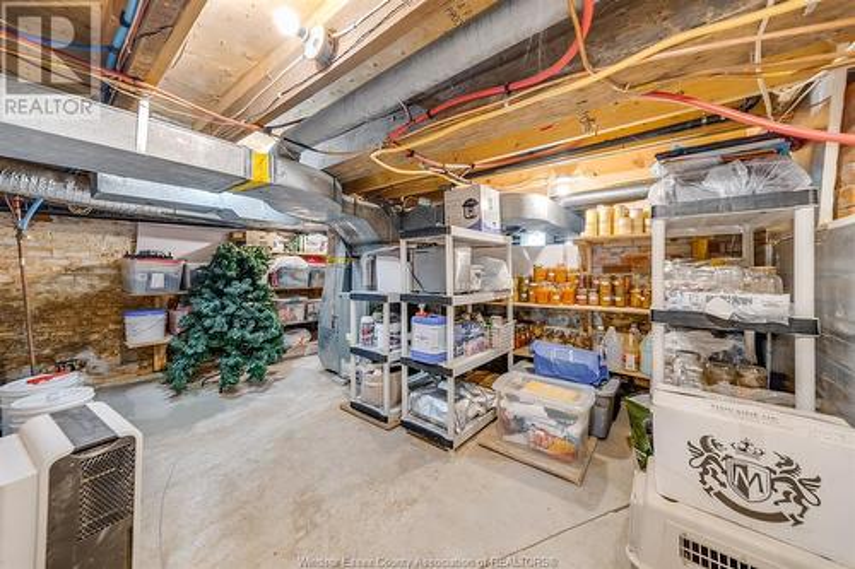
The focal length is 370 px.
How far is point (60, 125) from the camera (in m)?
1.056
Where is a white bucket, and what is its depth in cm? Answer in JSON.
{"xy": [47, 404], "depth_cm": 147.8}
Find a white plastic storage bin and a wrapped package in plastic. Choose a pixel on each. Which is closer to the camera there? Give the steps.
White plastic storage bin: pixel (544, 414), depth ≈ 150.8 cm
Wrapped package in plastic: pixel (731, 181), depth ≈ 105.7 cm
Depths: 105.7 < 150.8
Answer: wrapped package in plastic
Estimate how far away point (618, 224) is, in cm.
188.3
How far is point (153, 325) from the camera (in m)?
2.403
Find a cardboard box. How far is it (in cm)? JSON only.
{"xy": [472, 209], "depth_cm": 174.7}
